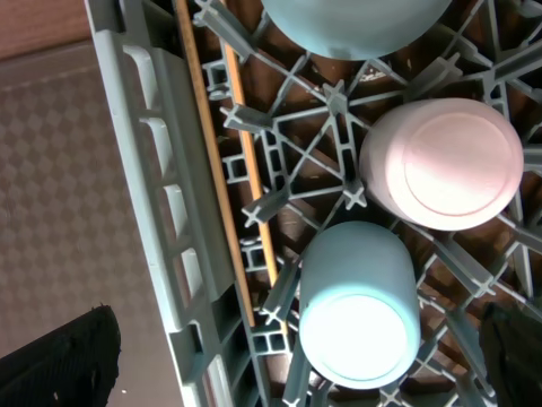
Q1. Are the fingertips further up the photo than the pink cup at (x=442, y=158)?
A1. no

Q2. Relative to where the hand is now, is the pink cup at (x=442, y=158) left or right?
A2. right

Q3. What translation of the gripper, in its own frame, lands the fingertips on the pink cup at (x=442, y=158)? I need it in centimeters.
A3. 6.3 centimeters right, 2.3 centimeters up, 7.7 centimeters forward

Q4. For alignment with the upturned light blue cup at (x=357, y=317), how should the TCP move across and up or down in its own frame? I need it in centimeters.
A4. 3.0 centimeters right, 4.8 centimeters down

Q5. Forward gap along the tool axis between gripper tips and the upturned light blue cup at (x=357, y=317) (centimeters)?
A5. around 6.0 centimeters

